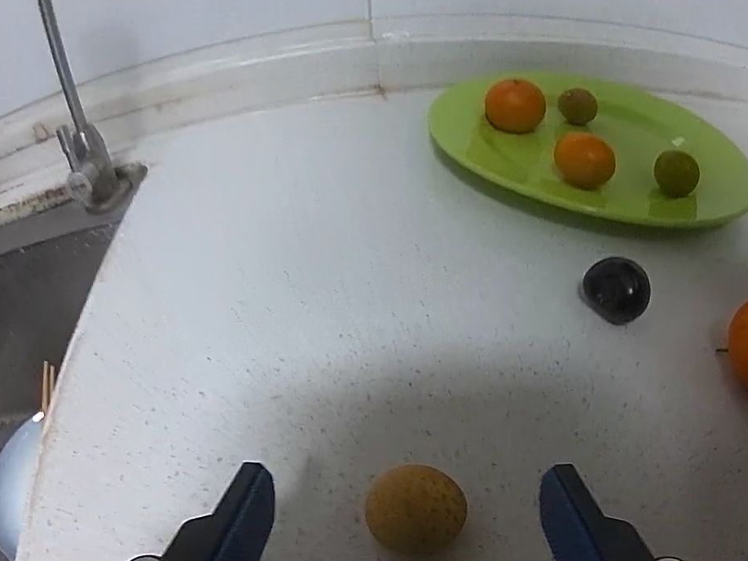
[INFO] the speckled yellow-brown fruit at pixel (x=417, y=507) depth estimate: 12.5 cm
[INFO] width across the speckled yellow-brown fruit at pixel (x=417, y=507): 2.8 cm
